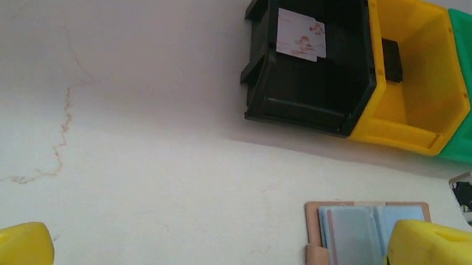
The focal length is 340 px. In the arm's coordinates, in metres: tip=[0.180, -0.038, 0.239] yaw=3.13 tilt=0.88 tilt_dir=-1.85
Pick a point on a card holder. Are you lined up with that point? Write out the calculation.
Card holder: pixel (360, 254)
Going straight down, the gripper lands at: (142, 247)
Gap right in the image ≈ 0.218 m
Gap up in the image ≈ -0.008 m
Image right, in the arm's axes = (cos(yaw), sin(yaw)) = (cos(3.13), sin(3.13)) = (-1.000, 0.012)
Image up, in the arm's axes = (-sin(yaw), cos(yaw)) = (-0.012, -1.000)
Move = gap right · image right + gap up · image up = 0.218 · (-1.000, 0.012) + (-0.008) · (-0.012, -1.000) = (-0.218, 0.011) m
Target = tip + move = (0.180, -0.038) + (-0.218, 0.011) = (-0.038, -0.027) m
Distance to move = √((-0.218)² + 0.011²) = 0.218 m
Lined up (within 0.02 m)? 0.218 ≥ 0.02, so no
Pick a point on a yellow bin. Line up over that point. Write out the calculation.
Yellow bin: pixel (406, 129)
Going straight down, the gripper lands at: (142, 247)
Gap right in the image ≈ 0.271 m
Gap up in the image ≈ 0.117 m
Image right, in the arm's axes = (cos(yaw), sin(yaw)) = (cos(3.13), sin(3.13)) = (-1.000, 0.012)
Image up, in the arm's axes = (-sin(yaw), cos(yaw)) = (-0.012, -1.000)
Move = gap right · image right + gap up · image up = 0.271 · (-1.000, 0.012) + 0.117 · (-0.012, -1.000) = (-0.272, -0.114) m
Target = tip + move = (0.180, -0.038) + (-0.272, -0.114) = (-0.092, -0.152) m
Distance to move = √((-0.272)² + (-0.114)²) = 0.295 m
Lined up before moving (within 0.02 m)? 0.295 ≥ 0.02, so no
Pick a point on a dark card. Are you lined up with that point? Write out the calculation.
Dark card: pixel (390, 60)
Going straight down, the gripper lands at: (142, 247)
Gap right in the image ≈ 0.311 m
Gap up in the image ≈ 0.232 m
Image right, in the arm's axes = (cos(yaw), sin(yaw)) = (cos(3.13), sin(3.13)) = (-1.000, 0.012)
Image up, in the arm's axes = (-sin(yaw), cos(yaw)) = (-0.012, -1.000)
Move = gap right · image right + gap up · image up = 0.311 · (-1.000, 0.012) + 0.232 · (-0.012, -1.000) = (-0.314, -0.228) m
Target = tip + move = (0.180, -0.038) + (-0.314, -0.228) = (-0.134, -0.266) m
Distance to move = √((-0.314)² + (-0.228)²) = 0.388 m
Lined up (within 0.02 m)? 0.388 ≥ 0.02, so no
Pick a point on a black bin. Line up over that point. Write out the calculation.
Black bin: pixel (264, 54)
Going straight down, the gripper lands at: (142, 247)
Gap right in the image ≈ 0.094 m
Gap up in the image ≈ 0.167 m
Image right, in the arm's axes = (cos(yaw), sin(yaw)) = (cos(3.13), sin(3.13)) = (-1.000, 0.012)
Image up, in the arm's axes = (-sin(yaw), cos(yaw)) = (-0.012, -1.000)
Move = gap right · image right + gap up · image up = 0.094 · (-1.000, 0.012) + 0.167 · (-0.012, -1.000) = (-0.096, -0.166) m
Target = tip + move = (0.180, -0.038) + (-0.096, -0.166) = (0.084, -0.204) m
Distance to move = √((-0.096)² + (-0.166)²) = 0.192 m
Lined up before moving (within 0.02 m)? 0.192 ≥ 0.02, so no
